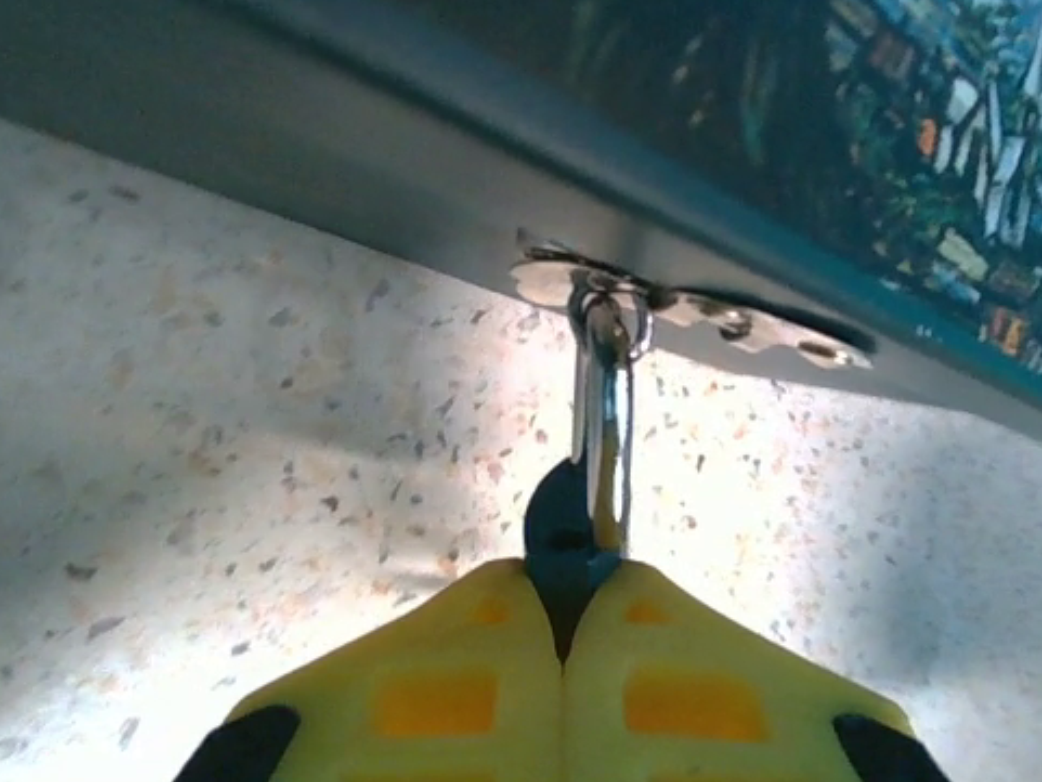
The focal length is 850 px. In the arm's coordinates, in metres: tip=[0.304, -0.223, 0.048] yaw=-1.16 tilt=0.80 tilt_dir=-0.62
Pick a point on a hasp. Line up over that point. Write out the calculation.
Hasp: pixel (694, 308)
Going straight down, the gripper lands at: (390, 527)
Error right in the image ≈ 0.007 m
Error up in the image ≈ 0.035 m
Image right, in the arm's axes = (cos(yaw), sin(yaw)) = (cos(-1.16), sin(-1.16)) = (0.399, -0.917)
Image up, in the arm's axes = (-sin(yaw), cos(yaw)) = (0.917, 0.399)
Move = error right × image right + error up × image up = 0.007 × (0.399, -0.917) + 0.035 × (0.917, 0.399) = (0.035, 0.008) m
Target = tip + move = (0.304, -0.223) + (0.035, 0.008) = (0.339, -0.215) m
Length of the move = √(0.035² + 0.008²) = 0.036 m
Lined up already (within 0.02 m)? 0.036 ≥ 0.02, so no
